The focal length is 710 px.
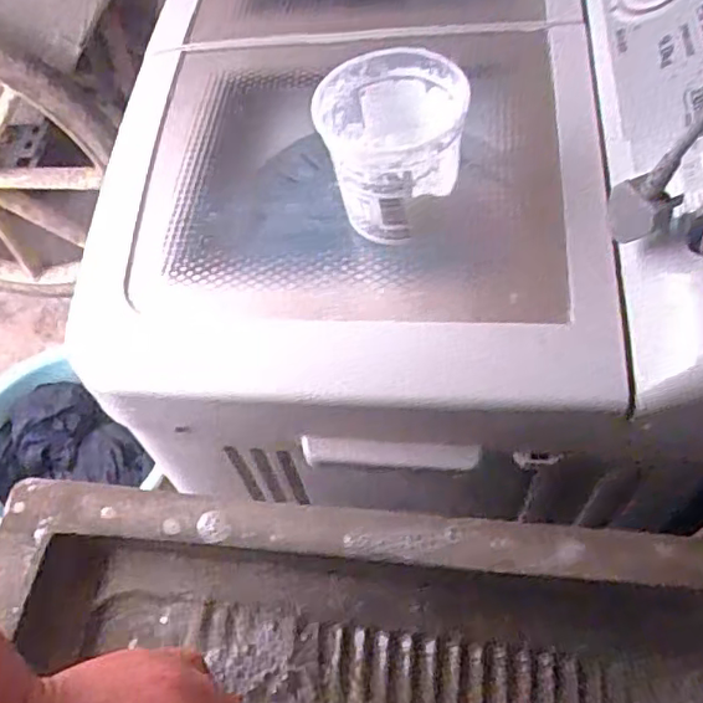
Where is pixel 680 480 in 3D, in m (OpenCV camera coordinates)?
(0.222, 0.087, 0.484)

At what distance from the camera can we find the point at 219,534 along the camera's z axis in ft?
1.411

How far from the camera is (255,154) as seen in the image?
0.591 m

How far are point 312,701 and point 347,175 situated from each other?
31.1cm

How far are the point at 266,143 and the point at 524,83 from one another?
215mm

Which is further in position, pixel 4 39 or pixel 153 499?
pixel 4 39

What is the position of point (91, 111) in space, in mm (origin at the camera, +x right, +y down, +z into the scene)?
(-427, -395, 1174)

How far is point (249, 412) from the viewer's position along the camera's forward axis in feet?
1.504

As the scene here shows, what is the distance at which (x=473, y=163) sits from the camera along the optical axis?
22.50 inches

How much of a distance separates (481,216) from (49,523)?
0.347 m

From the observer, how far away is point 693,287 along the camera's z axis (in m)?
0.400

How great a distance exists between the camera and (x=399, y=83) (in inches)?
17.83

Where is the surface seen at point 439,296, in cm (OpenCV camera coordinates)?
(5.6, -3.5, 45.4)

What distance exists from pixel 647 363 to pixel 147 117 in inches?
16.94

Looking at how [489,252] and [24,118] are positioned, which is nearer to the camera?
[489,252]

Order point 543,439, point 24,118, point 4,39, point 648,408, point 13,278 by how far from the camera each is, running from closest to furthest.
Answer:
1. point 648,408
2. point 543,439
3. point 4,39
4. point 24,118
5. point 13,278

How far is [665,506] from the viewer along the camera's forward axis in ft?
1.625

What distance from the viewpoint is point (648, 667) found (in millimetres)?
436

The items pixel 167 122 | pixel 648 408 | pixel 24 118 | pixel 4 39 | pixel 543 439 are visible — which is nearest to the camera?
pixel 648 408

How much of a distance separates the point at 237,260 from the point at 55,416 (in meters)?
0.985

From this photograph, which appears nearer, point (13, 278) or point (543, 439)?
point (543, 439)

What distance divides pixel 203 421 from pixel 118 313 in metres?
0.097

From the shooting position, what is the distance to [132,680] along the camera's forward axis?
0.350m
